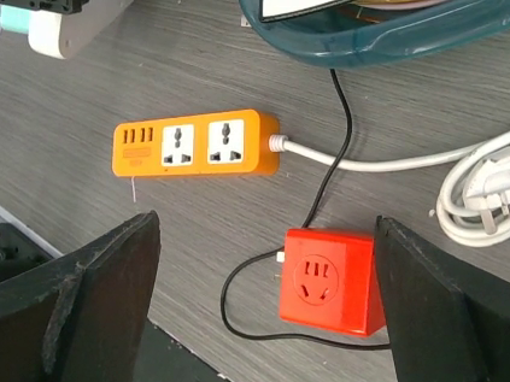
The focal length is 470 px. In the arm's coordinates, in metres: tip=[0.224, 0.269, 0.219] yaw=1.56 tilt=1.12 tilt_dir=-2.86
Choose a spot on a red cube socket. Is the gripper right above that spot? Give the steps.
Red cube socket: at (330, 292)
Where the gripper would land: (420, 238)
Gap right in the picture ≈ -0.042 m
Gap up in the picture ≈ -0.033 m
Picture right, in the arm's axes = (cos(yaw), sin(yaw)) = (cos(1.56), sin(1.56)) = (0.011, 1.000)
Picture up, in the arm's axes = (-sin(yaw), cos(yaw)) = (-1.000, 0.011)
Move = gap right * picture right + gap up * picture up = -0.042 * (0.011, 1.000) + (-0.033) * (-1.000, 0.011) = (0.033, -0.042) m
Target = tip + move = (0.224, 0.269) + (0.033, -0.042) = (0.257, 0.227) m
Distance to move = sqrt(0.033^2 + (-0.042)^2) = 0.053 m
Lined up (within 0.02 m)? 0.053 >= 0.02, so no
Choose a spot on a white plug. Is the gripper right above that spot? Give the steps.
White plug: at (493, 188)
Where the gripper would land: (420, 238)
Gap right in the picture ≈ 0.051 m
Gap up in the picture ≈ 0.028 m
Picture right, in the arm's axes = (cos(yaw), sin(yaw)) = (cos(1.56), sin(1.56)) = (0.011, 1.000)
Picture up, in the arm's axes = (-sin(yaw), cos(yaw)) = (-1.000, 0.011)
Move = gap right * picture right + gap up * picture up = 0.051 * (0.011, 1.000) + 0.028 * (-1.000, 0.011) = (-0.027, 0.051) m
Target = tip + move = (0.224, 0.269) + (-0.027, 0.051) = (0.197, 0.320) m
Distance to move = sqrt((-0.027)^2 + 0.051^2) = 0.058 m
Lined up (within 0.02 m)? 0.058 >= 0.02, so no
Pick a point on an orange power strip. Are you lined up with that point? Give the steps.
Orange power strip: at (215, 144)
Where the gripper would land: (420, 238)
Gap right in the picture ≈ -0.150 m
Gap up in the picture ≈ 0.075 m
Picture right, in the arm's axes = (cos(yaw), sin(yaw)) = (cos(1.56), sin(1.56)) = (0.011, 1.000)
Picture up, in the arm's axes = (-sin(yaw), cos(yaw)) = (-1.000, 0.011)
Move = gap right * picture right + gap up * picture up = -0.150 * (0.011, 1.000) + 0.075 * (-1.000, 0.011) = (-0.077, -0.149) m
Target = tip + move = (0.224, 0.269) + (-0.077, -0.149) = (0.147, 0.120) m
Distance to move = sqrt((-0.077)^2 + (-0.149)^2) = 0.168 m
Lined up (within 0.02 m)? 0.168 >= 0.02, so no
